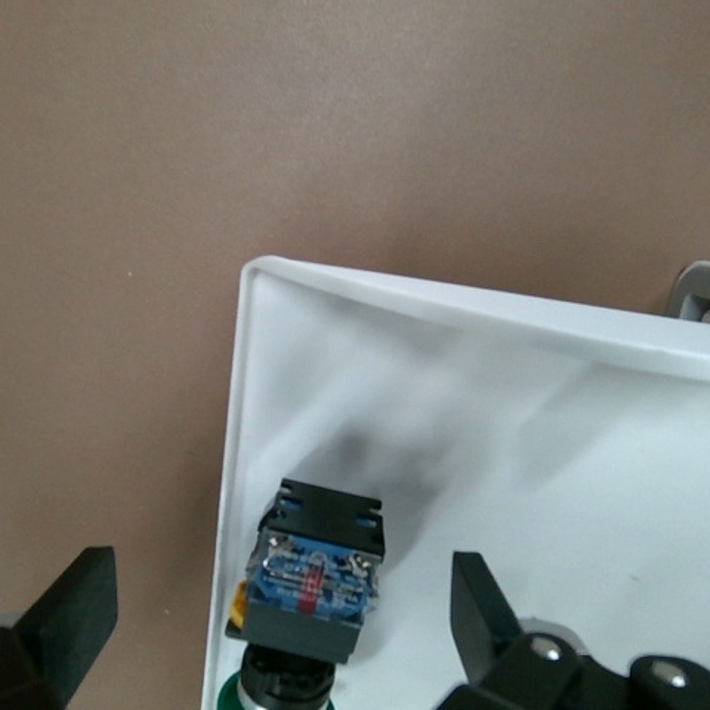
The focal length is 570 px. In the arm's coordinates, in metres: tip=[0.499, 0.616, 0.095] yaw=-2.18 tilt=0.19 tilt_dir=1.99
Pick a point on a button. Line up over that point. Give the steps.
Button: at (315, 571)
Spot straight below the gripper: (288, 565)
Gap right in the image ≈ 0.008 m
Gap up in the image ≈ -0.001 m
Image right, in the arm's axes = (cos(yaw), sin(yaw)) = (cos(-2.18), sin(-2.18)) = (-0.572, -0.820)
Image up, in the arm's axes = (-sin(yaw), cos(yaw)) = (0.820, -0.572)
Move = gap right · image right + gap up · image up = 0.008 · (-0.572, -0.820) + (-0.001) · (0.820, -0.572) = (-0.005, -0.006) m
Target = tip + move = (0.499, 0.616) + (-0.005, -0.006) = (0.494, 0.610) m
Length of the move = √((-0.005)² + (-0.006)²) = 0.008 m
Lined up before the move (within 0.02 m)? 0.008 < 0.02, so yes
